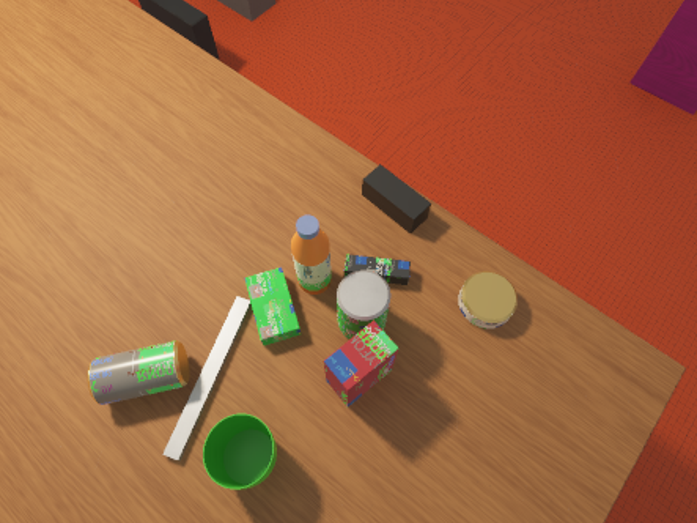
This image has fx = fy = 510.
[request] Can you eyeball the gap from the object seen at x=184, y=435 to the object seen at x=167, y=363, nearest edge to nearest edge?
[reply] 1.1 cm
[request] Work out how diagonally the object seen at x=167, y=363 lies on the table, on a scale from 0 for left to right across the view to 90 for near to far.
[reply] 13 degrees
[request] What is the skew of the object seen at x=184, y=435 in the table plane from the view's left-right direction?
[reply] 71 degrees
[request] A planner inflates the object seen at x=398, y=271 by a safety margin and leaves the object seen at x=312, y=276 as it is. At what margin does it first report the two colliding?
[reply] 2.0 cm
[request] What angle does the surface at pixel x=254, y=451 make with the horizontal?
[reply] 0 degrees
